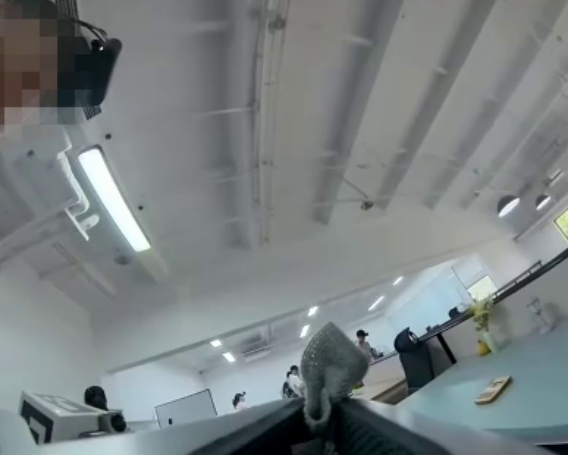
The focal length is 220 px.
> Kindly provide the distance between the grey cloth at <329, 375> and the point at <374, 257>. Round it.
The distance is about 13ft.
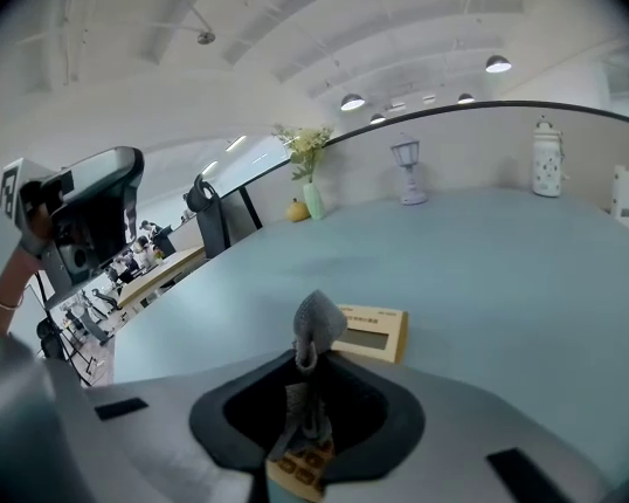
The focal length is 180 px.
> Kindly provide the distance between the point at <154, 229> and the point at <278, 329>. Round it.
The distance is about 14ft.
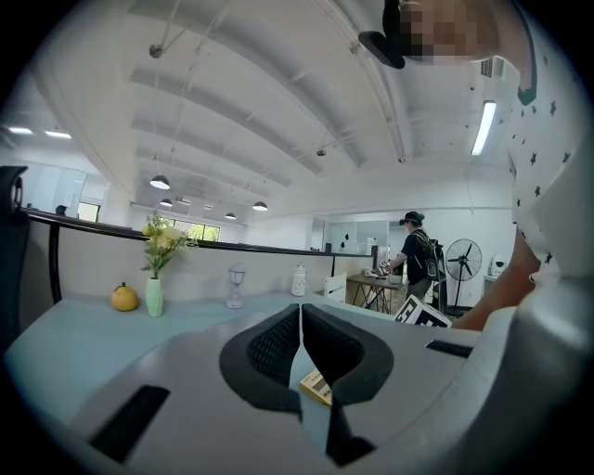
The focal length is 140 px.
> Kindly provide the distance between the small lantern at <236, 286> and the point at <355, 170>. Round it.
The distance is about 14ft.
